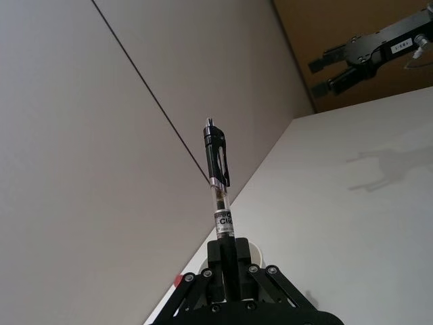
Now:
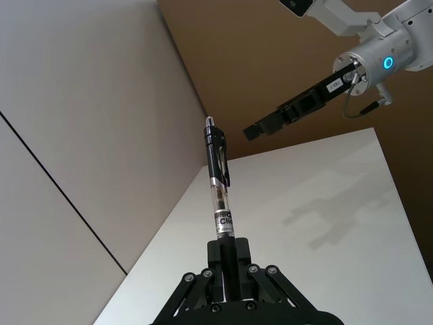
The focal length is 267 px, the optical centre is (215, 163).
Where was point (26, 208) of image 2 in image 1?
[150, 145]
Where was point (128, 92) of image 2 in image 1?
[227, 48]
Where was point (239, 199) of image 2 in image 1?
[332, 153]
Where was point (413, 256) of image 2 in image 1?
out of view
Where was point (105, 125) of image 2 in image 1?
[207, 79]
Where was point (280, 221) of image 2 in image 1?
[378, 175]
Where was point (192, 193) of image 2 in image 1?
[282, 147]
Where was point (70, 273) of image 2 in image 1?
[180, 203]
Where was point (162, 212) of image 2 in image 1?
[252, 163]
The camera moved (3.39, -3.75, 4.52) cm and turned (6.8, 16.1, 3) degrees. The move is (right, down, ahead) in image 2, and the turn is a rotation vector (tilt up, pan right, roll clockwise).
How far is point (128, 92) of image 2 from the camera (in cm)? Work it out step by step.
Match in image 1: (227, 48)
Lens distortion: small
With the camera's turn undone = (227, 48) rotated by (-6.8, -16.1, -3) degrees = (147, 83)
Parallax in x = 147 - 128 = 19 px
Pixels from centre = 147 - 215 = -68 px
Depth = (focal length * move right - pixels from centre * move ahead) / parallax = (267 * 3.39 - (-68) * 4.52) / 19 = (905.13 - (-307.36)) / 19 = 1212.49 / 19 = 63.8 cm
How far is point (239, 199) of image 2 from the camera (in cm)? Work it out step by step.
Match in image 1: (332, 153)
Lens distortion: small
With the camera's turn undone = (332, 153) rotated by (-6.8, -16.1, -3) degrees = (251, 181)
Parallax in y = 181 - 199 = -18 px
Pixels from centre = 181 - 163 = 18 px
Depth = (focal length * move down - pixels from centre * move ahead) / parallax = (267 * (-3.75) - 18 * 4.52) / (-18) = (-1001.25 - 81.36) / (-18) = -1082.61 / (-18) = 60.1 cm
